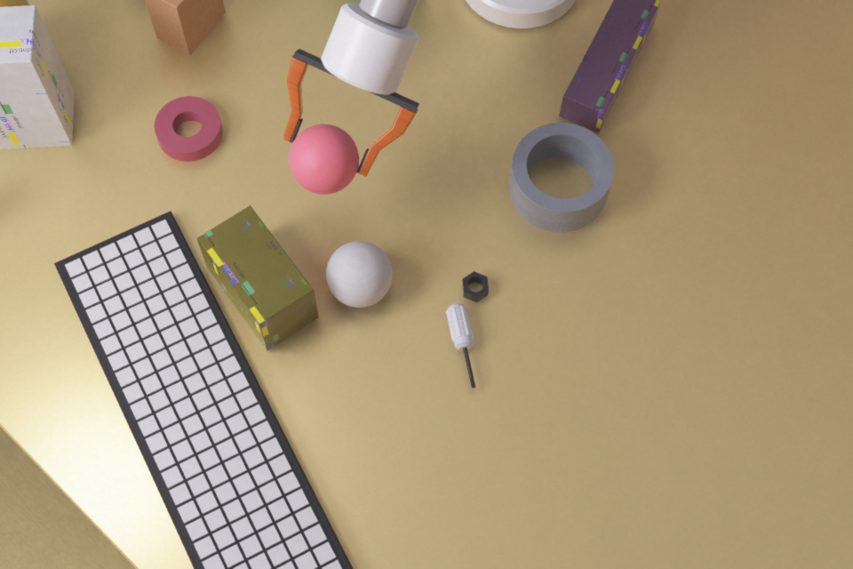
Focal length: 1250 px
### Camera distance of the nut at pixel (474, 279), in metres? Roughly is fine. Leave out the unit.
1.3

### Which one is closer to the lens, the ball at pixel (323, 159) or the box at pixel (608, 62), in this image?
ball

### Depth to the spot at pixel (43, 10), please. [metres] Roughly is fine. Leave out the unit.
1.4

